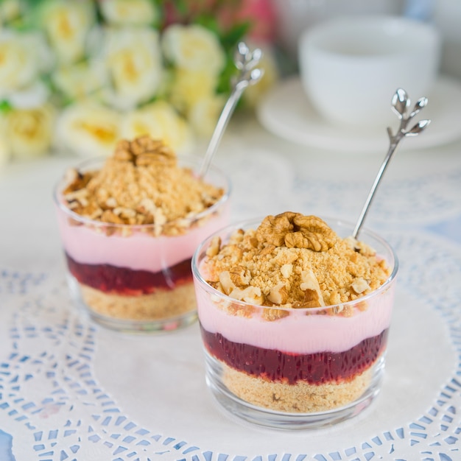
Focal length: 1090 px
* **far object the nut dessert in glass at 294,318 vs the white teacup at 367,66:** the white teacup
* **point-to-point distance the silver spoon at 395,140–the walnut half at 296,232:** 3 inches
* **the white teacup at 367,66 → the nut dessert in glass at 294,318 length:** 11 inches
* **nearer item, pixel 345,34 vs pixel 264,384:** pixel 264,384
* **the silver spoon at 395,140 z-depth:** 19 inches
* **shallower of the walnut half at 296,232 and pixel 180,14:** the walnut half at 296,232
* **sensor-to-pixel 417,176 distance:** 26 inches
